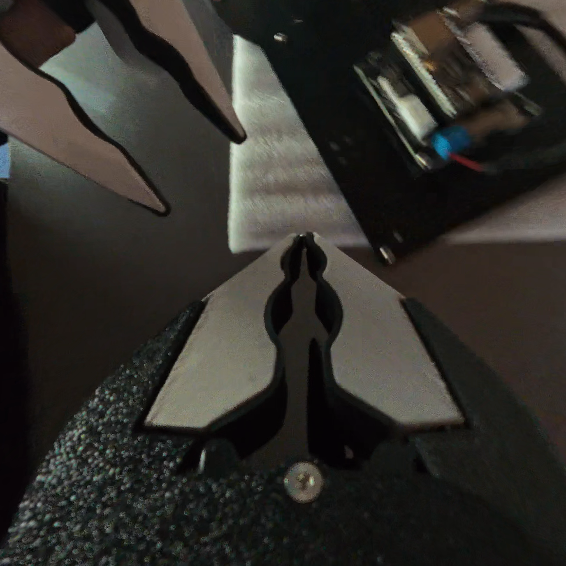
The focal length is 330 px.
Is the camera more than 0.07 m away from the spot at pixel x=539, y=232? Write 1 for yes and 0 for no. 1
Could you tell me how far apart the spot at pixel x=228, y=480 and the spot at pixel x=491, y=82 really are? Round it. 0.18 m
Find the distance between the spot at pixel x=423, y=352 and the camera. Round it. 0.08 m
Tell me if the spot at pixel x=424, y=7 is nearer to the camera than 0.09 m. Write 1 for yes and 0 for no. 0
How far away from the viewer does the spot at pixel x=491, y=82 sit? Round it. 0.14 m
in the picture how much farther away the spot at pixel x=7, y=261 is than the spot at pixel x=182, y=10
Round it. 0.09 m
